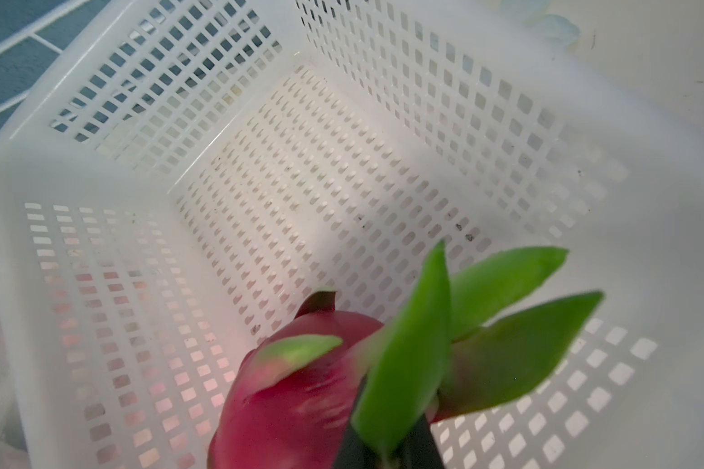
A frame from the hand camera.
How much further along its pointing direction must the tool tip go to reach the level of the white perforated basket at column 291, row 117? Looking down the gripper's axis, the fingertips are behind the white perforated basket at column 291, row 117 by 21.8 cm.
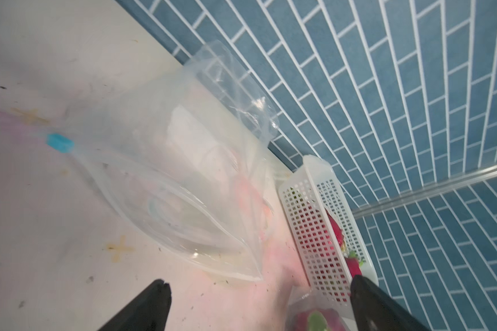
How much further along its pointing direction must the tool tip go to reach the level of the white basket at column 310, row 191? Looking down the gripper's axis, the fingertips are behind the white basket at column 310, row 191 by 28.3 cm.
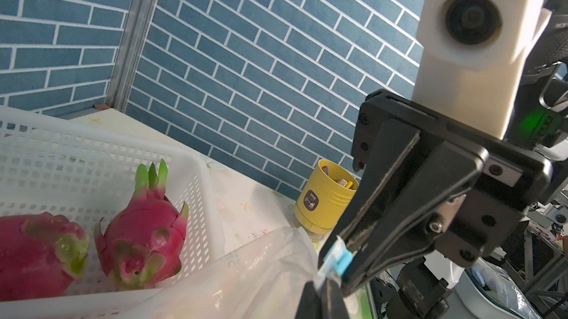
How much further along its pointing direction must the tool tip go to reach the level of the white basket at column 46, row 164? Looking down the gripper's axis, the fingertips are behind the white basket at column 46, row 164 by 22.3 cm.
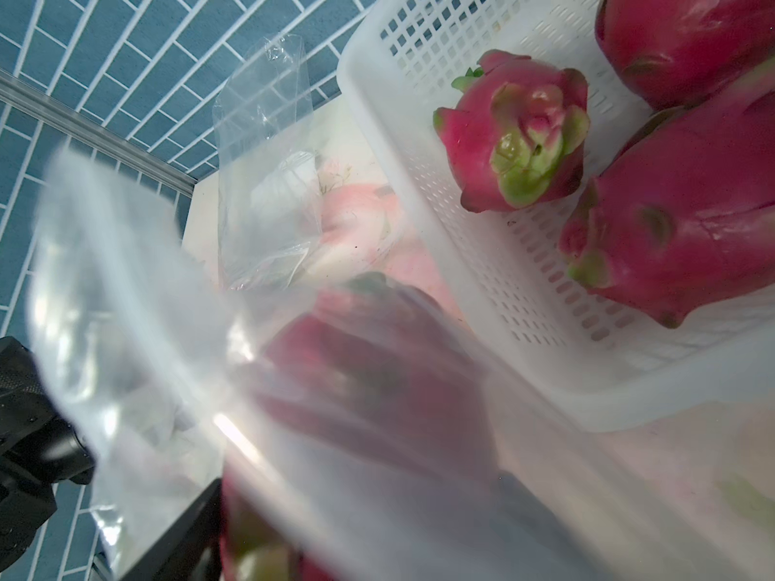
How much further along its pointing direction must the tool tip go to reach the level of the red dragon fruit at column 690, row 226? Looking down the gripper's axis, the fingertips are behind the red dragon fruit at column 690, row 226 by 8.0 cm.
